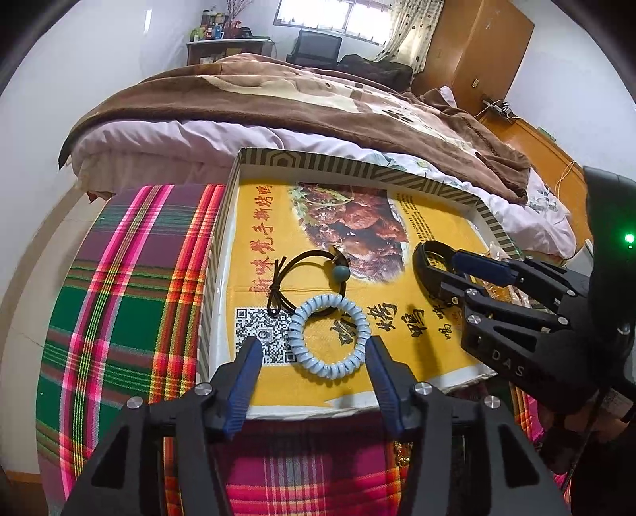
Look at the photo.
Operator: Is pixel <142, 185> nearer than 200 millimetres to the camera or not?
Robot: no
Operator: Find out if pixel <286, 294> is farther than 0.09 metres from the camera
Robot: yes
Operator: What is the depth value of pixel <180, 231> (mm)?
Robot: It's roughly 180 millimetres from the lens.
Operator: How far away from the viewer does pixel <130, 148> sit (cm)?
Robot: Approximately 34.7 centimetres.
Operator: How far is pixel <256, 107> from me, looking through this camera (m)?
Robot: It's about 0.479 metres away.
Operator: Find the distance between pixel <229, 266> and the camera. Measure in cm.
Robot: Roughly 17.0 centimetres.
